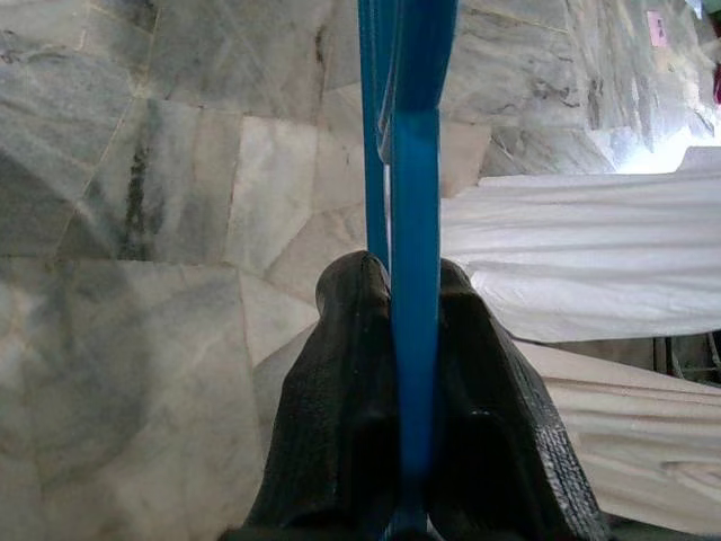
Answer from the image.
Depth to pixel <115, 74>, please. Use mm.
718 millimeters.
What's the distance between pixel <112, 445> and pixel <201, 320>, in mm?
225 millimeters.
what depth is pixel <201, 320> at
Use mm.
770 millimeters.
